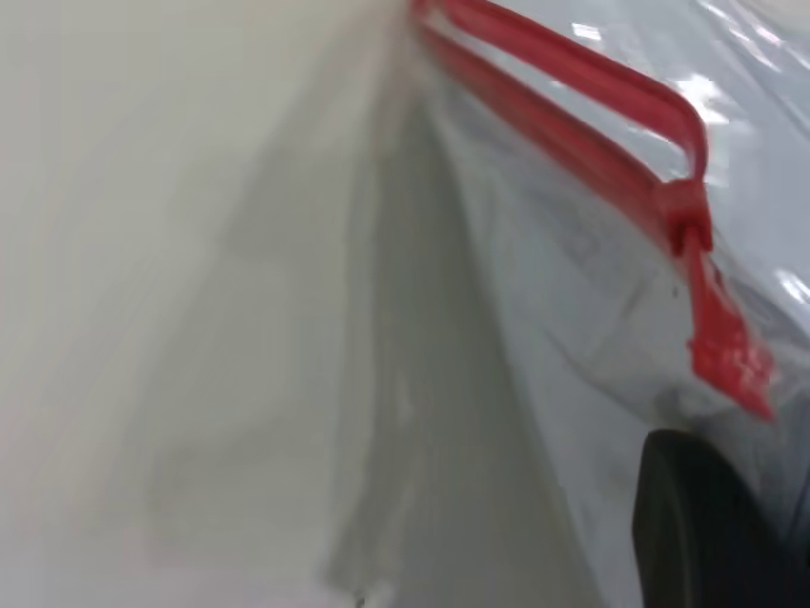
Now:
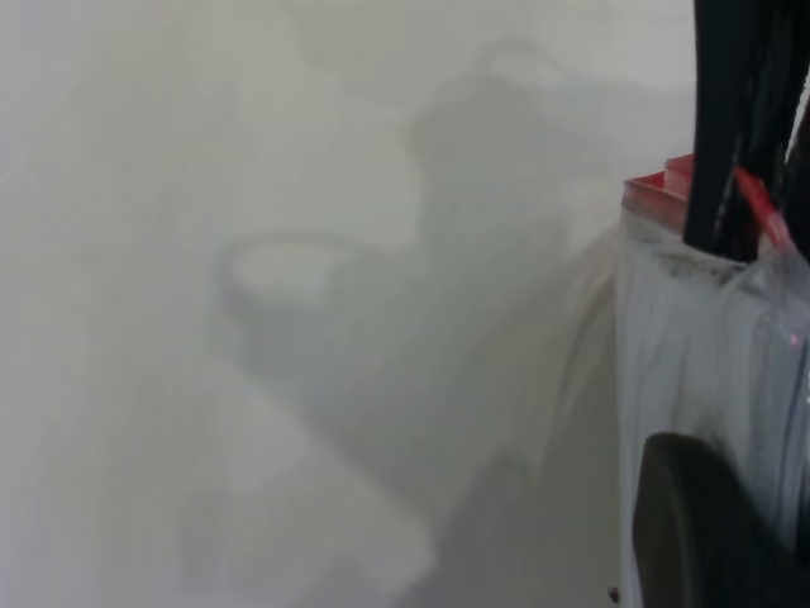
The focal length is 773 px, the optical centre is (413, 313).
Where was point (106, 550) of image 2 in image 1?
[199, 105]
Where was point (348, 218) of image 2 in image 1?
out of view
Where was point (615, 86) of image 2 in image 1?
out of view
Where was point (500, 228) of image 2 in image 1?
out of view
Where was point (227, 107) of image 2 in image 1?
out of view
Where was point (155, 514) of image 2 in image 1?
[247, 90]
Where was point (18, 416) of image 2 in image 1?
out of view
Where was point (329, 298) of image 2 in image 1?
out of view
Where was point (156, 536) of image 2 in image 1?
[246, 108]
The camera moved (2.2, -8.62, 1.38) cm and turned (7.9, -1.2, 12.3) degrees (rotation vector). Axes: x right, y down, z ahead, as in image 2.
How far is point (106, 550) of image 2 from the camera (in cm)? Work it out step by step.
In image 1: (199, 105)
Lens distortion: small
Without the rotation = (199, 105) rotated by (-7.9, 1.2, -12.3) degrees = (194, 263)
Disparity in y = 263 - 550 = -287 px
Pixels from centre = 263 - 313 = -50 px
Depth = (focal length * move down - pixels from centre * move ahead) / disparity = (773 * (-8.62) - (-50) * 1.38) / (-287) = (-6663.26 - (-69)) / (-287) = -6594.26 / (-287) = 23.0 cm
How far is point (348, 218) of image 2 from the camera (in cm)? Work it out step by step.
In image 1: out of view, so can't triangulate
Estimated depth ~ 32.7 cm
